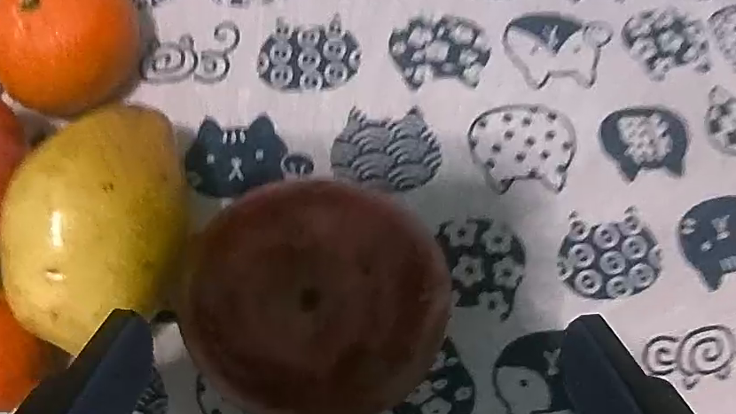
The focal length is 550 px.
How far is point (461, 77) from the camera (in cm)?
21.3
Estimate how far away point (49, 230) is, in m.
0.129
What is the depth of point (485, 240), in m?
0.190
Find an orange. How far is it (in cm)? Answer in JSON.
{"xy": [60, 29], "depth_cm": 16.7}
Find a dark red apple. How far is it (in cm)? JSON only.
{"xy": [317, 289], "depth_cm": 12.6}
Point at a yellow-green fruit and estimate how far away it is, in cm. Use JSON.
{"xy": [95, 205], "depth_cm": 13.4}
